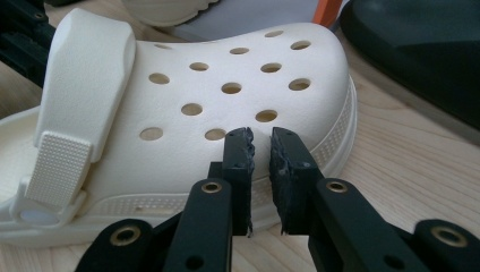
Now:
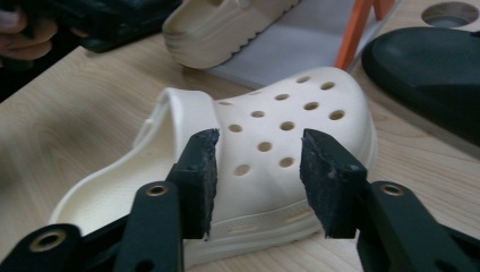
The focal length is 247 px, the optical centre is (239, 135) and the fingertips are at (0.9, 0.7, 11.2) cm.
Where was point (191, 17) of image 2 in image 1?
out of view
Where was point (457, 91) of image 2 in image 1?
[444, 50]
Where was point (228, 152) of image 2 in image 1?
[137, 107]
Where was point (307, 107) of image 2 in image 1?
[266, 68]
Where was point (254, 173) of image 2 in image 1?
[168, 141]
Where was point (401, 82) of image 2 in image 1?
[381, 42]
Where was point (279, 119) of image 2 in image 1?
[223, 78]
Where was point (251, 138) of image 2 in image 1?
[177, 96]
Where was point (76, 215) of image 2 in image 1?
out of view
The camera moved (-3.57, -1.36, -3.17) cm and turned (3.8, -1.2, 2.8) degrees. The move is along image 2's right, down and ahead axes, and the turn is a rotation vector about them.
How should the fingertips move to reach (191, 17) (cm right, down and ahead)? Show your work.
In image 1: out of view, so can't triangulate
Estimated depth ≈ 31.5 cm
Right of the camera ≈ -6.1 cm
Down from the camera ≈ -15.2 cm
Offset = (right, down, depth) - fingertips = (-6.1, -15.2, 31.5) - (0.9, 0.7, 11.2) = (-7.0, -15.9, 20.3) cm
Would closing now pinch that exact spot? no
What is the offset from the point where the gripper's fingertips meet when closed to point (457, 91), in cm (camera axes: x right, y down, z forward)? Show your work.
In image 1: (444, 50)
Lens distortion: small
Corrected for the turn = (444, 50) rotated by (-3.8, 1.2, -2.8) degrees = (444, 57)
Disparity in y = 57 - 91 = -34 px
Pixels from centre = 57 - 135 = -78 px
Depth = (focal length · move down - pixels from centre · move ahead) / disparity = (247 · (-1.36) - (-78) · (-3.17)) / (-34) = (-335.92 - 247.26) / (-34) = -583.18 / (-34) = 17.2 cm
Right of the camera ≈ 15.4 cm
Down from the camera ≈ -3.1 cm
Offset = (right, down, depth) - fingertips = (15.4, -3.1, 17.2) - (0.9, 0.7, 11.2) = (14.5, -3.8, 6.0) cm
Would closing now pinch that exact spot? no
